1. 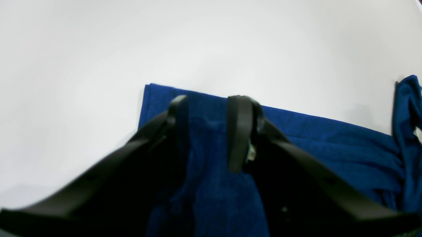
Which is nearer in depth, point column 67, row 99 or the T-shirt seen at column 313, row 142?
point column 67, row 99
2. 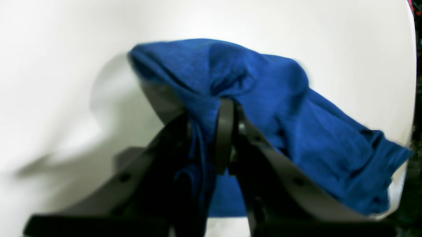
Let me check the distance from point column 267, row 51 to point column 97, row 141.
approx. 0.172 meters
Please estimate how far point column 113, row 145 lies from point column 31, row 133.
approx. 0.042 meters
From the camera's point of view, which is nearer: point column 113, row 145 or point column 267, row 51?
point column 113, row 145
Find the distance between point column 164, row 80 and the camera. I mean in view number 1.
approx. 0.160 meters
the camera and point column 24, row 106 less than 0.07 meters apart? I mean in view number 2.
nope
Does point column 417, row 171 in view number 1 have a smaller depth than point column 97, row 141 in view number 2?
nope
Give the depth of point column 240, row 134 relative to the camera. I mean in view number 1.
approx. 0.089 meters
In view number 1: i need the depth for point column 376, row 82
approx. 0.269 meters
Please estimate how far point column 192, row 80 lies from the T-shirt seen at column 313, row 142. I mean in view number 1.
approx. 0.145 meters
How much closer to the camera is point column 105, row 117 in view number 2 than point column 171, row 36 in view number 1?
0.050 meters
